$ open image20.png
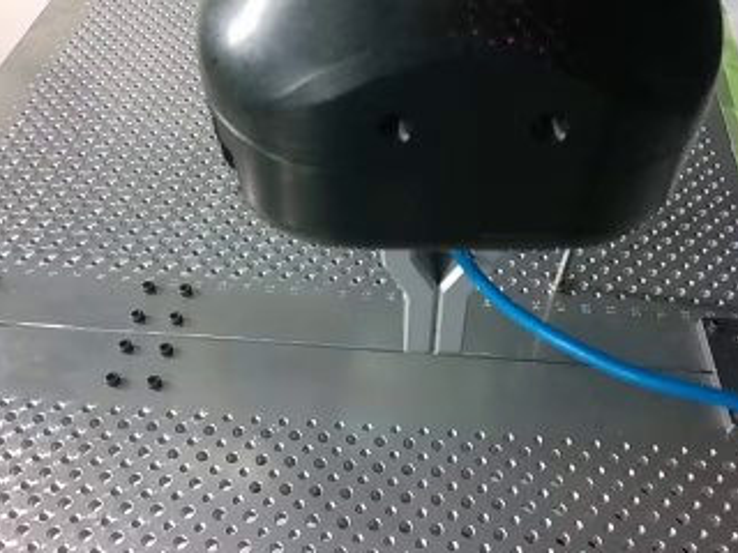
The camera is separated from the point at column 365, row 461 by 47.4cm.
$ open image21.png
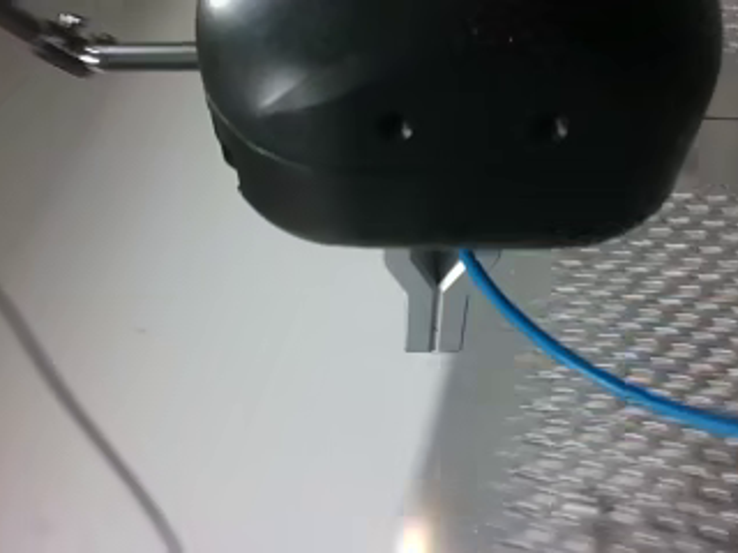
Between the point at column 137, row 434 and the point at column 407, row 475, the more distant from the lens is the point at column 137, row 434.
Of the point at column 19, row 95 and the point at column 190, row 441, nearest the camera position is the point at column 190, row 441.
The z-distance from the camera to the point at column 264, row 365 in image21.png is 48.3cm.
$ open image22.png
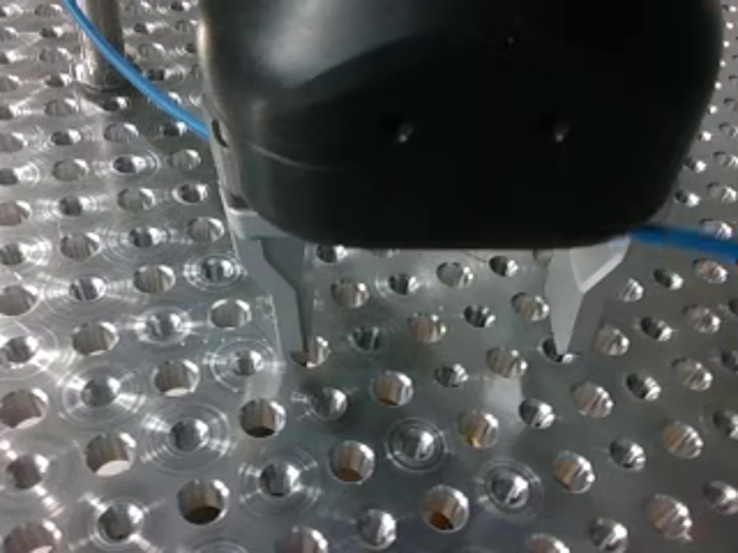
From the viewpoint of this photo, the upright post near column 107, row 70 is 20.9cm away.
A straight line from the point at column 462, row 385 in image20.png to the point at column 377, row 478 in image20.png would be 9.8cm long.
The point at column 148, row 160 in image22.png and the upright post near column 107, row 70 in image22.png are 3.7cm apart.
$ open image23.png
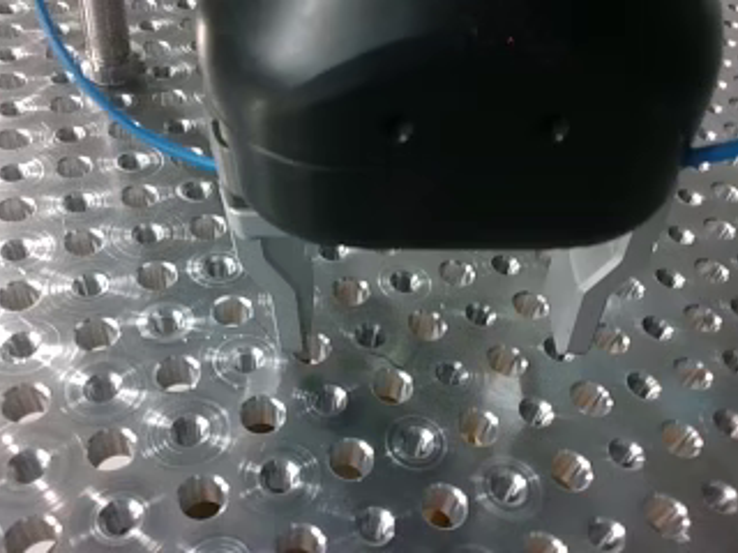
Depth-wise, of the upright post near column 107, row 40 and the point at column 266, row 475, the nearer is the point at column 266, row 475.
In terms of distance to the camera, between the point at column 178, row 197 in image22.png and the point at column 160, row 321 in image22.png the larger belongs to the point at column 178, row 197 in image22.png.
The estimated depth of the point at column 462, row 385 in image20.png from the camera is 51.6cm.
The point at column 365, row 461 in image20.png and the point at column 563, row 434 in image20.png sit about 14.2cm from each other.
